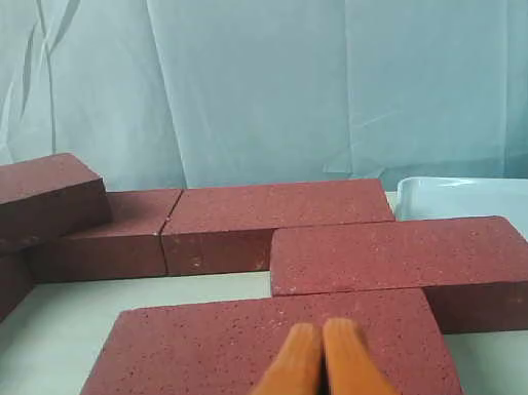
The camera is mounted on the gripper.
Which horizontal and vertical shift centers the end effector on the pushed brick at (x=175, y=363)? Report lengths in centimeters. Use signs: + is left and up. [10, -13]
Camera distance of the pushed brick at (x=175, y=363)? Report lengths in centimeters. 34
